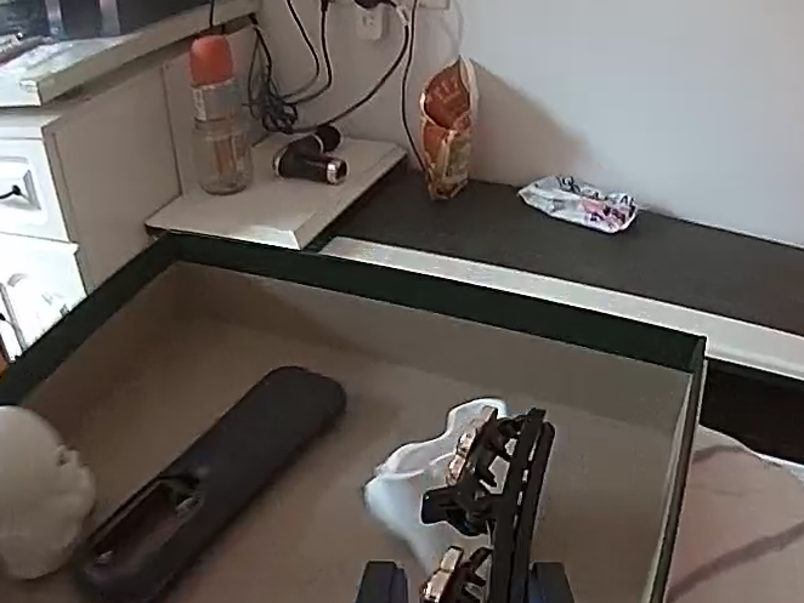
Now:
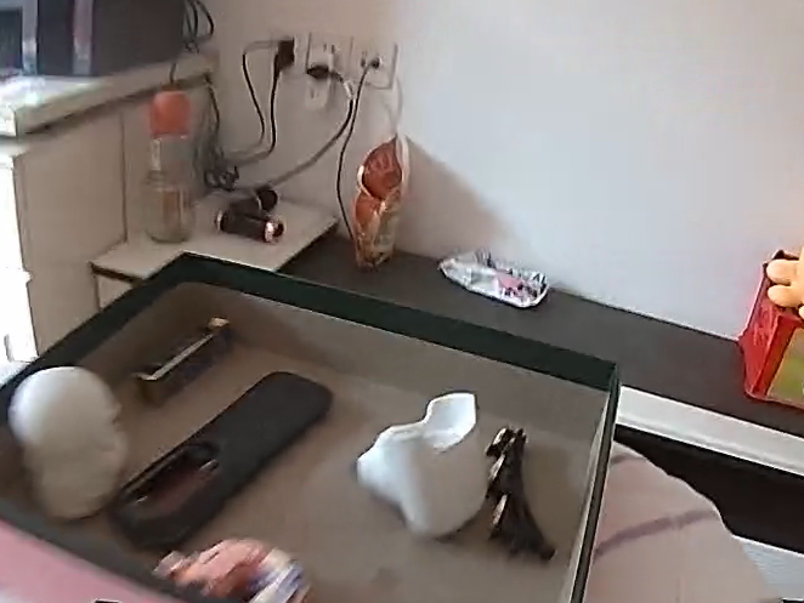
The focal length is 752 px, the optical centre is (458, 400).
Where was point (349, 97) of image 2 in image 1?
[403, 23]
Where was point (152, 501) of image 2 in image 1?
[116, 557]
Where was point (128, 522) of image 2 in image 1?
[91, 582]
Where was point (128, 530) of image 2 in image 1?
[92, 592]
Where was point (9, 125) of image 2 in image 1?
[33, 96]
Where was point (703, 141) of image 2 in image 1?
[792, 42]
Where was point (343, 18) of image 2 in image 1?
out of view
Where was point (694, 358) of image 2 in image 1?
[798, 279]
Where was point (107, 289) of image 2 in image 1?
hidden
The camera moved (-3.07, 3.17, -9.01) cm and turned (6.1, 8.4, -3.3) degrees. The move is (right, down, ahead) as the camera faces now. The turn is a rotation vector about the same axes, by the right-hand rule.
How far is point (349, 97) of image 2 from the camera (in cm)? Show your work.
Same point in image 1: (403, 23)
Lens distortion: too large to triangulate
Depth ~ 126.8 cm
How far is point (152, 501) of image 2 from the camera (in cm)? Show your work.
Same point in image 1: (116, 557)
Lens distortion: too large to triangulate
Depth ~ 32.5 cm
